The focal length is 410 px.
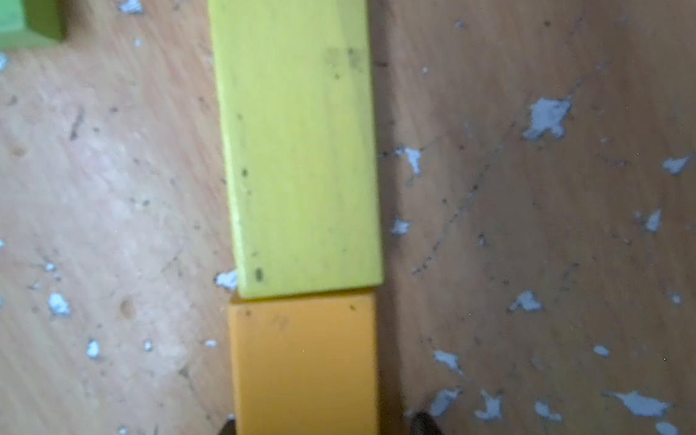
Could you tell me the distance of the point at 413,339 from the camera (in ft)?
0.328

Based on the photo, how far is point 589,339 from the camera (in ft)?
0.350

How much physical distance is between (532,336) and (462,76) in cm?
6.0

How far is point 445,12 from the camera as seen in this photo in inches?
3.55

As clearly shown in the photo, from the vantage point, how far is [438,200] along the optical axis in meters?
0.096

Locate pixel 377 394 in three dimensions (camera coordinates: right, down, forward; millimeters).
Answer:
(6, 33, 85)

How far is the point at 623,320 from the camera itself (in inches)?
4.23

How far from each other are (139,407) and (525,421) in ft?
0.305

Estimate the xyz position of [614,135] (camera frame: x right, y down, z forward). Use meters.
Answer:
(0.061, -0.018, 0.100)

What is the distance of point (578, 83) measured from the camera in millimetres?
97

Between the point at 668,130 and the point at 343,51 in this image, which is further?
the point at 668,130

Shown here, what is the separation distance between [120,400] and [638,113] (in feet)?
0.440

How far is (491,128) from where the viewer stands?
95mm

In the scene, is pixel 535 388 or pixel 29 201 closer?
pixel 29 201

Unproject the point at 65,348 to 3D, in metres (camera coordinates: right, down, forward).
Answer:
(-0.064, 0.027, 0.088)

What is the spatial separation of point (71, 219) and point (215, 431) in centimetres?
5.5

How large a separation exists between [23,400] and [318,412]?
68 millimetres

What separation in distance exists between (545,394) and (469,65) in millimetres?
76

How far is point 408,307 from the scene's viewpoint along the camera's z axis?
9.9 centimetres

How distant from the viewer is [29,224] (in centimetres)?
8.3

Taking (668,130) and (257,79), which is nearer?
(257,79)
